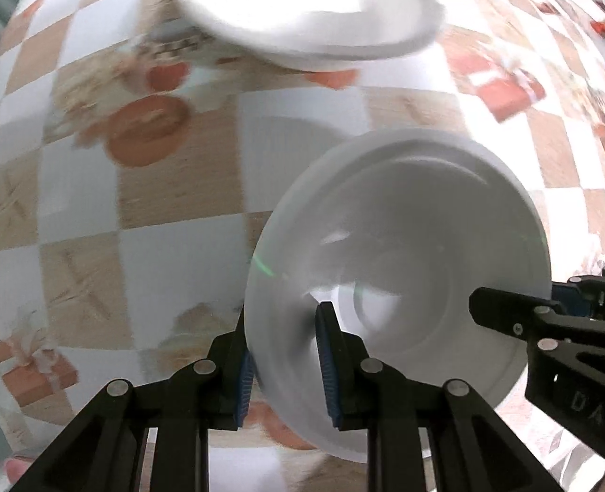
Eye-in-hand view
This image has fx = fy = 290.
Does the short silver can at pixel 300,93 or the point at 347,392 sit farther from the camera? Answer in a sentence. I can't find the short silver can in this picture.
